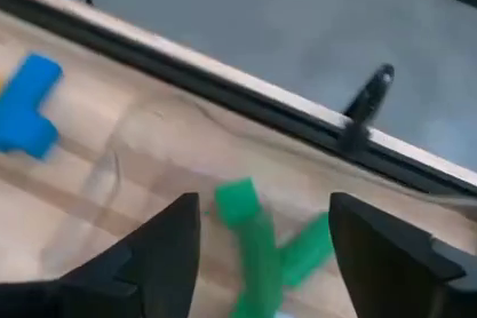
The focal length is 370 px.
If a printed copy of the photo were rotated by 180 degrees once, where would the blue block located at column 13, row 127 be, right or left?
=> right
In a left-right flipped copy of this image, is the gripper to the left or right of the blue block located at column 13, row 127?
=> left
